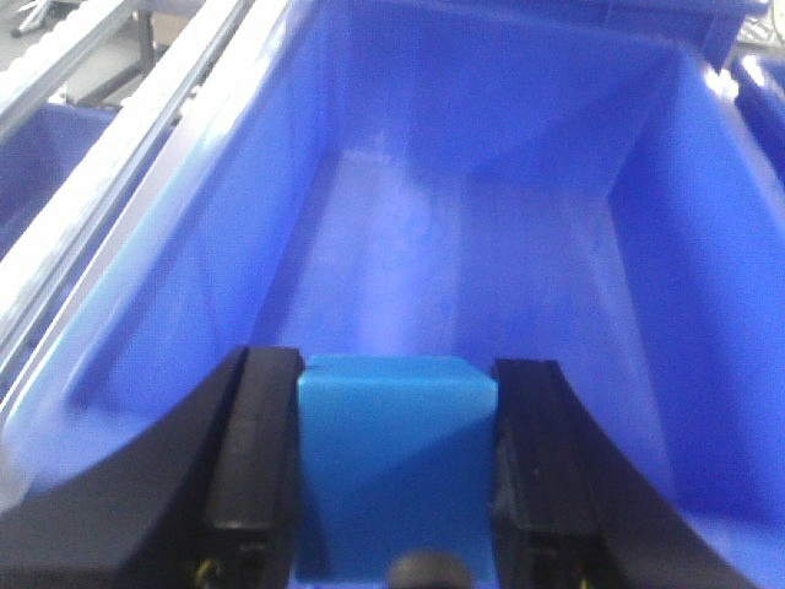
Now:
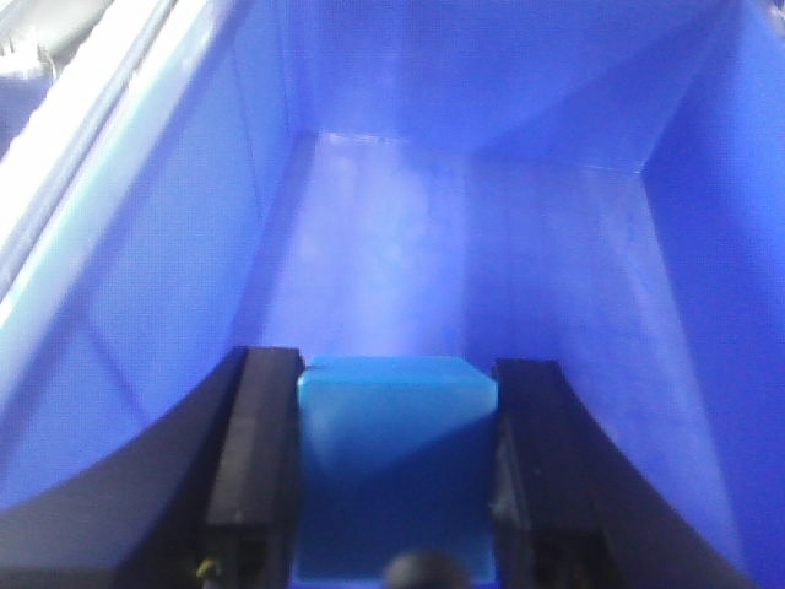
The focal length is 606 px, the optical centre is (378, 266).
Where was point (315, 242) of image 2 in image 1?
[339, 234]
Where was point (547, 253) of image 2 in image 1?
[529, 253]
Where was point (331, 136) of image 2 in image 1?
[352, 156]
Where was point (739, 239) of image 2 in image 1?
[677, 236]
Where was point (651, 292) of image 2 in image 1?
[613, 286]
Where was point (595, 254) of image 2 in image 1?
[568, 256]
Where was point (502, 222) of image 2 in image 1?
[492, 228]
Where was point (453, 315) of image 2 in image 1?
[450, 294]
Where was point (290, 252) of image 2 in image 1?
[318, 240]
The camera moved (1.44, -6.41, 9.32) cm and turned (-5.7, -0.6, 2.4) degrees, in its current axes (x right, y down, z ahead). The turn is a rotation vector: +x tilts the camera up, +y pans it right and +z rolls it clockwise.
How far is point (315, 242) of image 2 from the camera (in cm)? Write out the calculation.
In image 1: (339, 234)
Lens distortion: small
Without the rotation = (339, 234) rotated by (5.7, 0.6, -2.4) degrees = (342, 175)
Disparity in y = 175 - 242 = -67 px
Pixels from centre = 175 - 266 = -91 px
Depth = (focal length * move down - pixels from centre * move ahead) / disparity = (606 * (-6.41) - (-91) * 9.32) / (-67) = (-3884.46 - (-848.12)) / (-67) = -3036.34 / (-67) = 45.3 cm
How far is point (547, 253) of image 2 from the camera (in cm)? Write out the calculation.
In image 1: (529, 253)
Lens distortion: small
Without the rotation = (529, 253) rotated by (5.7, 0.6, -2.4) degrees = (535, 186)
Disparity in y = 186 - 253 = -67 px
Pixels from centre = 186 - 266 = -80 px
Depth = (focal length * move down - pixels from centre * move ahead) / disparity = (606 * (-6.41) - (-80) * 9.32) / (-67) = (-3884.46 - (-745.6)) / (-67) = -3138.86 / (-67) = 46.8 cm
